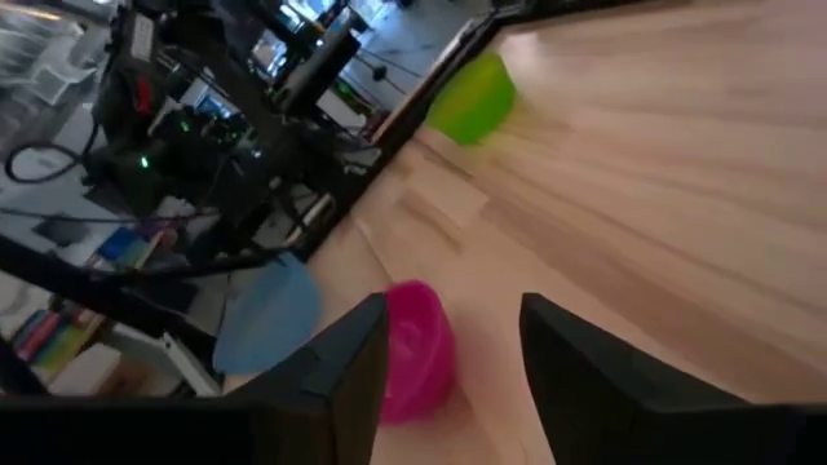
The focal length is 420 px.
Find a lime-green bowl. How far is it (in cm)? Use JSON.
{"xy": [472, 105], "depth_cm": 49.5}
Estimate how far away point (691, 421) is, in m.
0.049
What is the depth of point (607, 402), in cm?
6.6
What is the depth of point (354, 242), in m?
0.601
